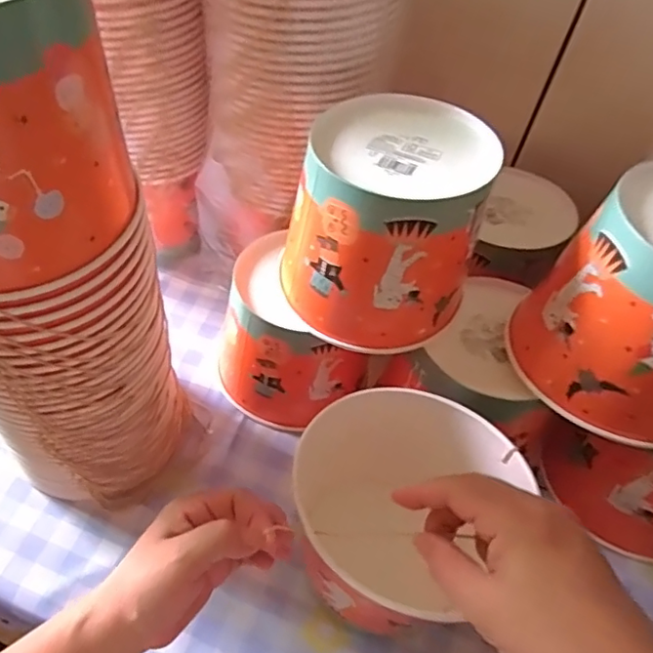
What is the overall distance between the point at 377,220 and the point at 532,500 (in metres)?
0.195

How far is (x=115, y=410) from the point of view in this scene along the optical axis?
0.395 metres

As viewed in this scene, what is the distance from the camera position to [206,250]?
0.676 m

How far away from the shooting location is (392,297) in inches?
16.75

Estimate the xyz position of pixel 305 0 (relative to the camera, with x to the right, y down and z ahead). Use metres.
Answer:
(-0.020, -0.237, 0.422)

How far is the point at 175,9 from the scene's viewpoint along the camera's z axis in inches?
18.72

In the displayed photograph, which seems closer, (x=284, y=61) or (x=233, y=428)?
(x=284, y=61)

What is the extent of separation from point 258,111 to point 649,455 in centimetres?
41.7

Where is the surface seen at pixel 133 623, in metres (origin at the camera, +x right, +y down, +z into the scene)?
(-0.110, 0.168, 0.292)

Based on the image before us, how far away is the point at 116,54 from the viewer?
0.464 metres

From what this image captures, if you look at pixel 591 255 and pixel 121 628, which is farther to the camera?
pixel 591 255

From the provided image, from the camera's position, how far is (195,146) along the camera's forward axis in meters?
0.583

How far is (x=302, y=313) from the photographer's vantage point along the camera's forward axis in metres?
0.466

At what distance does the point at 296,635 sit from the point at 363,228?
318 millimetres

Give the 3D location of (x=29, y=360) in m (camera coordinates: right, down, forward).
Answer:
(-0.185, 0.021, 0.317)

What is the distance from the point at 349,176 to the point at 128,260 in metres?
0.164

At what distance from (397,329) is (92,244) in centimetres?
24.5

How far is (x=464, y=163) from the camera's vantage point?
1.354 feet

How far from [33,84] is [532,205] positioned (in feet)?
1.671

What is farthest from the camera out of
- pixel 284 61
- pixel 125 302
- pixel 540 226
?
pixel 540 226

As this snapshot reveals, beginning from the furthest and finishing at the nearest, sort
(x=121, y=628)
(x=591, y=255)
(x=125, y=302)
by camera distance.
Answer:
(x=591, y=255) > (x=125, y=302) > (x=121, y=628)

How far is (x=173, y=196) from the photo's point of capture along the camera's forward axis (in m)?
0.607

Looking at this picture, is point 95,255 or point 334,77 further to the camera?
point 334,77
